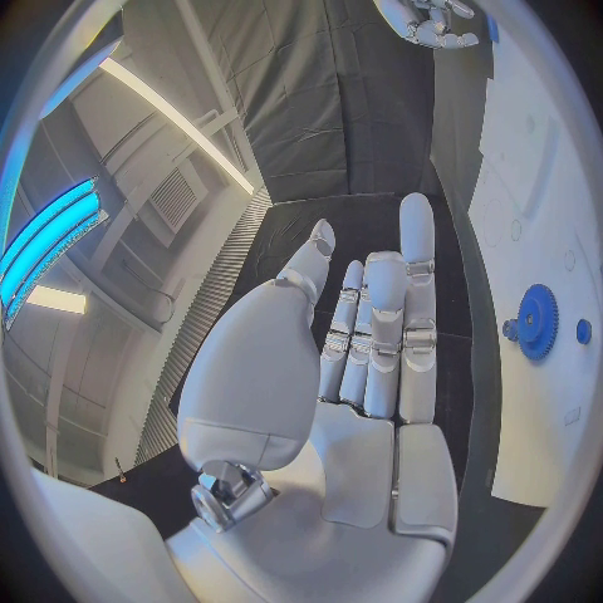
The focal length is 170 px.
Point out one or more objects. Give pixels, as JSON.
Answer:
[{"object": "gear", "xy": [537, 322]}]

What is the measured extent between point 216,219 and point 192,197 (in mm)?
408

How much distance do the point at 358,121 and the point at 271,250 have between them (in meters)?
0.902

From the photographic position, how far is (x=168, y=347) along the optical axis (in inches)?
56.23

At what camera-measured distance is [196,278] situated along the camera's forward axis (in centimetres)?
175.8

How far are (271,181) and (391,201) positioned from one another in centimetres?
94.4

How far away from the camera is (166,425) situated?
88.3 cm

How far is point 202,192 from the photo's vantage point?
1.881 meters

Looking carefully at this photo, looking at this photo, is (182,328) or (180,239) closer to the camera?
(182,328)

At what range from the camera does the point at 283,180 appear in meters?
1.243

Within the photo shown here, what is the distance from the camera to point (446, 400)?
534mm

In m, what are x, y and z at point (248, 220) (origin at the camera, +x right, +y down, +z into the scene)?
(-0.597, -0.702, 1.683)

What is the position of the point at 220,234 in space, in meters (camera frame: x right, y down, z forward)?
(-1.050, -0.687, 1.928)

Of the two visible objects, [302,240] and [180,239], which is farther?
[180,239]

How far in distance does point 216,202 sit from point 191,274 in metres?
0.896

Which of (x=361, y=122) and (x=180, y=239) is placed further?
(x=180, y=239)

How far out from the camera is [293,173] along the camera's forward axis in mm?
1172

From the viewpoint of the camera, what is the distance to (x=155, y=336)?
1435mm
